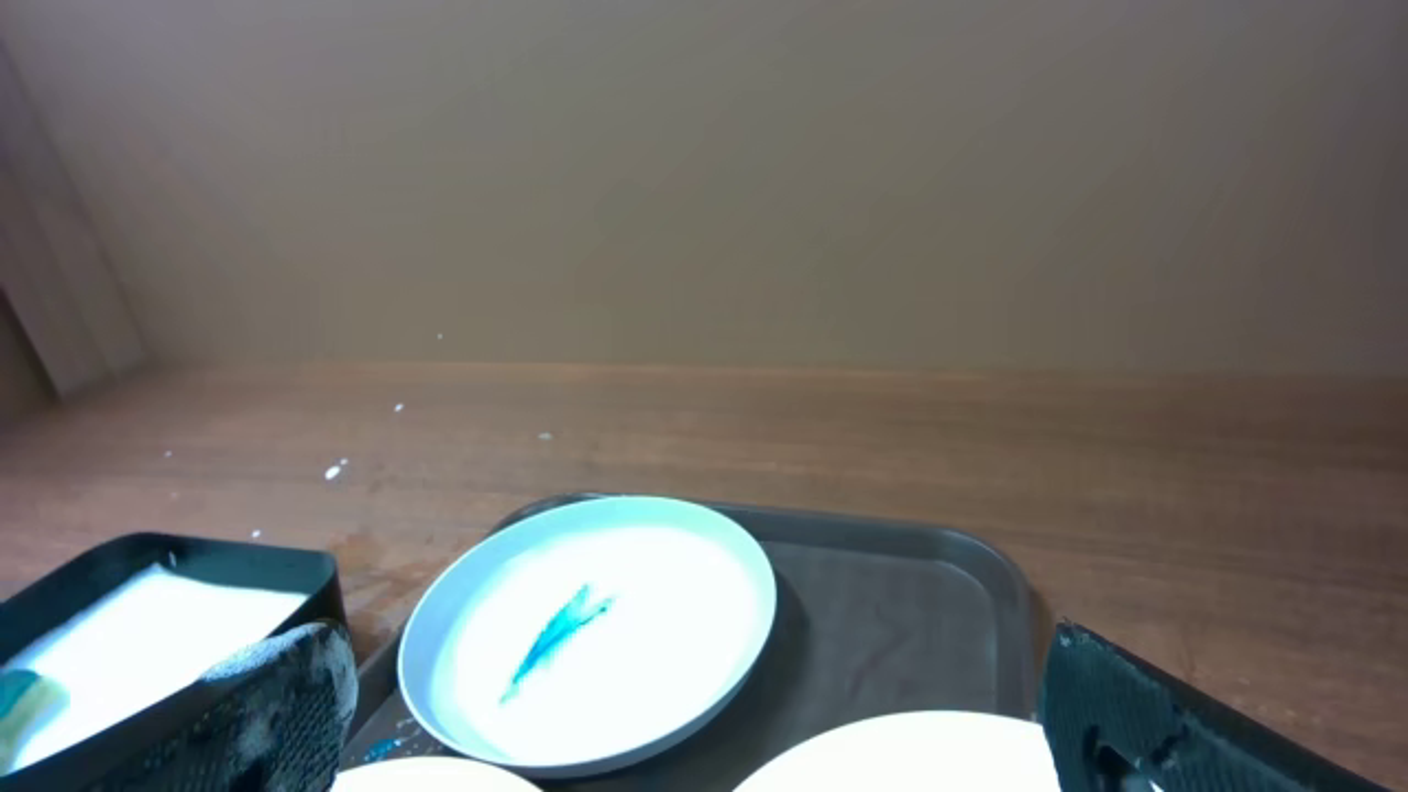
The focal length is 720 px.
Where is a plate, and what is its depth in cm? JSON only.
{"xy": [588, 628], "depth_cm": 36.3}
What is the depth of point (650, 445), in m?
0.541
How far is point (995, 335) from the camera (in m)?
0.573
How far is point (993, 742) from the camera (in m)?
0.259
